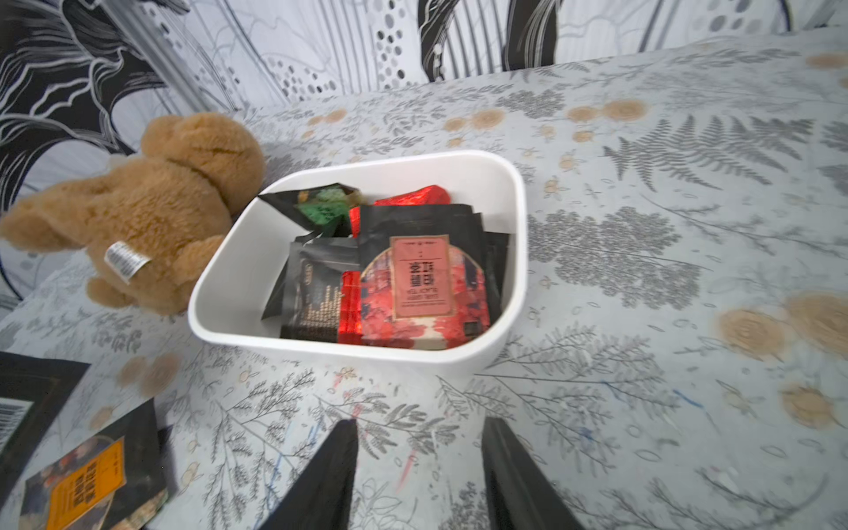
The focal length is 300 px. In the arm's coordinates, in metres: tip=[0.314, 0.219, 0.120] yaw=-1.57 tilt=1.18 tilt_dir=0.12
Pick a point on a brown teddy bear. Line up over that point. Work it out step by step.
Brown teddy bear: pixel (148, 217)
Going straight down, the gripper lands at: (469, 479)
Gap right in the picture ≈ -0.238 m
Gap up in the picture ≈ 0.163 m
Picture right, in the arm's axes = (cos(yaw), sin(yaw)) = (cos(-1.57), sin(-1.57)) = (0.001, -1.000)
Picture up, in the arm's axes = (-sin(yaw), cos(yaw)) = (1.000, 0.001)
Move = gap right * picture right + gap up * picture up = -0.238 * (0.001, -1.000) + 0.163 * (1.000, 0.001) = (0.163, 0.238) m
Target = tip + move = (0.314, 0.219) + (0.163, 0.238) = (0.477, 0.457) m
Distance to move = sqrt(0.163^2 + 0.238^2) = 0.288 m
Lined up before moving (within 0.02 m)? 0.288 >= 0.02, so no
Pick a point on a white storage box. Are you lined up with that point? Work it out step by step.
White storage box: pixel (481, 181)
Going straight down, the gripper lands at: (469, 479)
Gap right in the picture ≈ 0.036 m
Gap up in the picture ≈ 0.183 m
Picture right, in the arm's axes = (cos(yaw), sin(yaw)) = (cos(-1.57), sin(-1.57)) = (0.001, -1.000)
Picture up, in the arm's axes = (-sin(yaw), cos(yaw)) = (1.000, 0.001)
Move = gap right * picture right + gap up * picture up = 0.036 * (0.001, -1.000) + 0.183 * (1.000, 0.001) = (0.183, -0.036) m
Target = tip + move = (0.314, 0.219) + (0.183, -0.036) = (0.497, 0.183) m
Distance to move = sqrt(0.183^2 + (-0.036)^2) = 0.187 m
Lined up (within 0.02 m)? 0.187 >= 0.02, so no
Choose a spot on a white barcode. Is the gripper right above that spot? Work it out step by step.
White barcode: pixel (122, 258)
Going straight down, the gripper lands at: (469, 479)
Gap right in the picture ≈ -0.258 m
Gap up in the picture ≈ 0.135 m
Picture right, in the arm's axes = (cos(yaw), sin(yaw)) = (cos(-1.57), sin(-1.57)) = (0.001, -1.000)
Picture up, in the arm's axes = (-sin(yaw), cos(yaw)) = (1.000, 0.001)
Move = gap right * picture right + gap up * picture up = -0.258 * (0.001, -1.000) + 0.135 * (1.000, 0.001) = (0.135, 0.258) m
Target = tip + move = (0.314, 0.219) + (0.135, 0.258) = (0.449, 0.477) m
Distance to move = sqrt(0.135^2 + 0.258^2) = 0.291 m
Lined up (within 0.02 m)? 0.291 >= 0.02, so no
